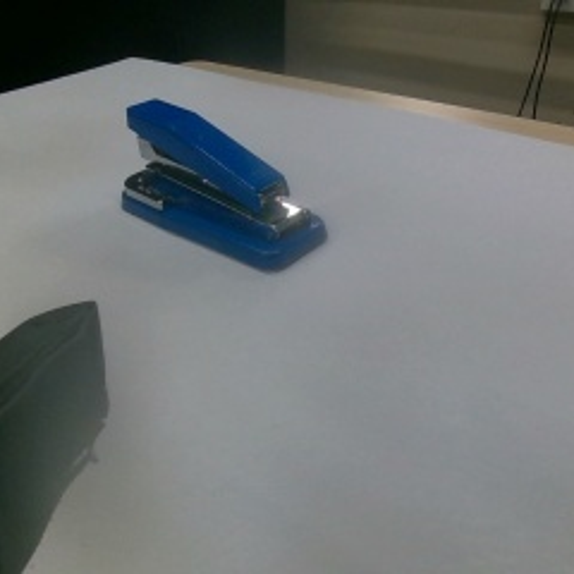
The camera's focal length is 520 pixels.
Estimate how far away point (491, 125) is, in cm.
47.5
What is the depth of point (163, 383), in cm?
20.6
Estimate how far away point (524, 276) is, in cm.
25.2
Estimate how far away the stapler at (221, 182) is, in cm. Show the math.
Actual span ≈ 5.7 cm
Opposite edges: (196, 240), (239, 144)
Span in pixels = √((239 − 196)² + (240 − 144)²) = 105 px
Distance from the camera = focal length × actual span / span in pixels = 520 × 5.7 / 105 = 28.2 cm
